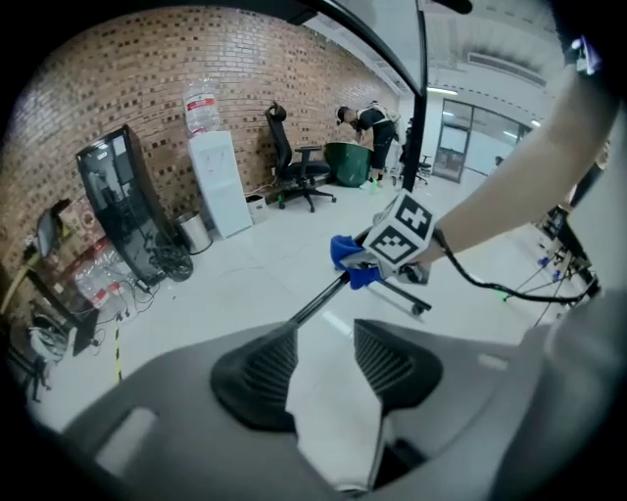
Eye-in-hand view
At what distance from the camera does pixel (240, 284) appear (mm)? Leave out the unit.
732
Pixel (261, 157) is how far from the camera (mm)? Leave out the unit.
1274
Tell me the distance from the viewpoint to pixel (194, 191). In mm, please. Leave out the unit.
957
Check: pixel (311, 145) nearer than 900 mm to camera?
No
